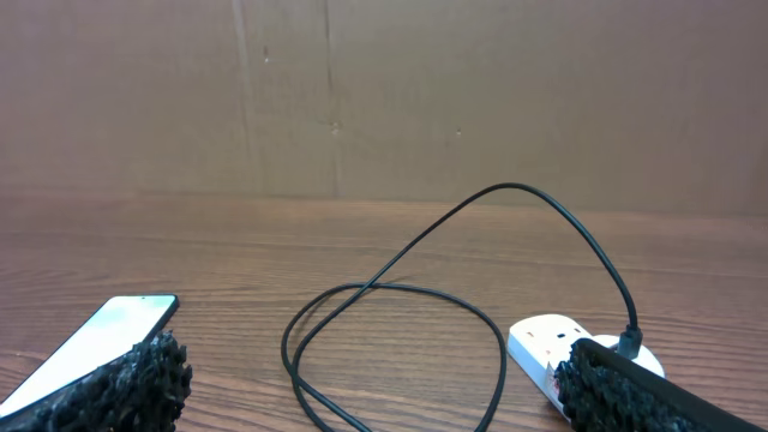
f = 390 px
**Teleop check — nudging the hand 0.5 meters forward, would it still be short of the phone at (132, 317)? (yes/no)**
no

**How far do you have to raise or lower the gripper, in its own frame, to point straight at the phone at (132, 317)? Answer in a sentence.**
The gripper's vertical error to the phone at (132, 317), expressed in its own frame, is 0.177 meters down.

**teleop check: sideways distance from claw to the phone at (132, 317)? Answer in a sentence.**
In the left-right direction, the phone at (132, 317) is displaced from the claw by 0.244 meters to the left.

